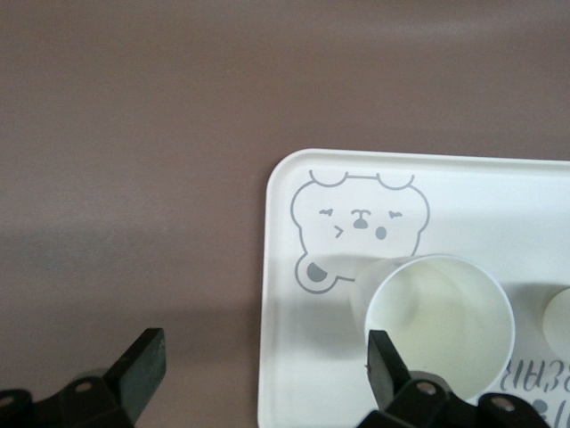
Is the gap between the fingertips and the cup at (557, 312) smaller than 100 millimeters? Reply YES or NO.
NO.
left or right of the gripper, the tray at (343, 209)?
Right.
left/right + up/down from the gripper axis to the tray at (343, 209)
Right by 5.1 centimeters and up by 6.0 centimeters.
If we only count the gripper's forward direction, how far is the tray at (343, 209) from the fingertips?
About 9.7 centimeters.
